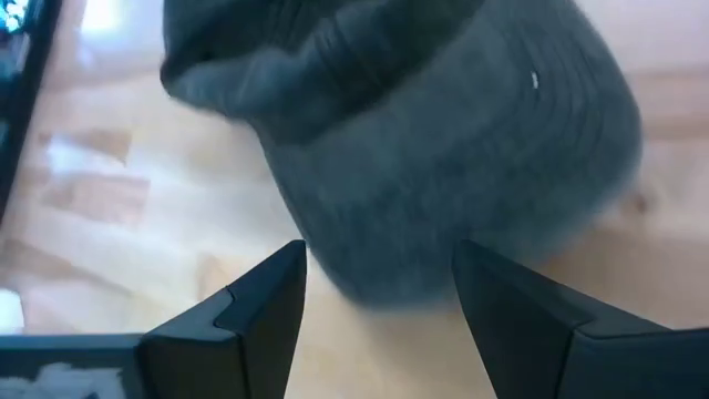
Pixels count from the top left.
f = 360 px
Point x=72, y=222 vs point x=692, y=174, which is nearer the lens?
point x=692, y=174
Which is farther out, point x=283, y=320 or point x=49, y=274?
point x=49, y=274
depth of point x=45, y=200
I need it in mm. A rough figure will do.
401
How far away from the viewer does point x=389, y=258 sit, in mm? A rough figure will do.
149
Find the distance between point x=656, y=183 and the camera. I need it in mm. A rough figure will do.
121
I'm wondering how far point x=283, y=320 is from point x=692, y=174. I need it in mm. A rough figure will do.
137
Straight-line distance, point x=45, y=200 to point x=72, y=222, in mm? A rough figure will do.
84
I need the actual distance from point x=656, y=183 to point x=49, y=274, not the on-screen one. I need it in mm. A rough figure will do.
483
